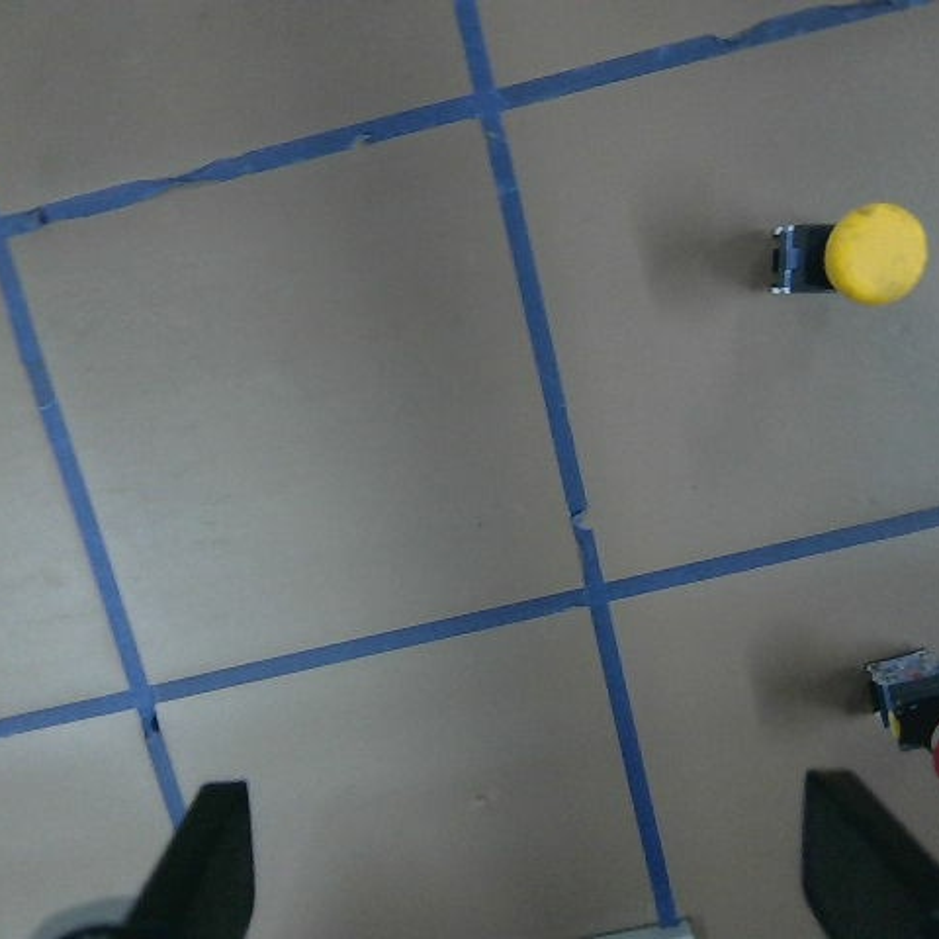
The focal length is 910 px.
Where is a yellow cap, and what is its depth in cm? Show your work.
Position in the image: (877, 245)
Edges: (826, 254), (926, 254)
Span in pixels = 926 − 826 = 100 px
Actual span ≈ 3.7 cm
Depth = focal length × actual span ÷ span in pixels = 910 × 3.7 ÷ 100 = 33.7 cm
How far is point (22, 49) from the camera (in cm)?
40.9
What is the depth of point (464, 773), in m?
0.475
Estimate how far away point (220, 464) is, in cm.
44.5
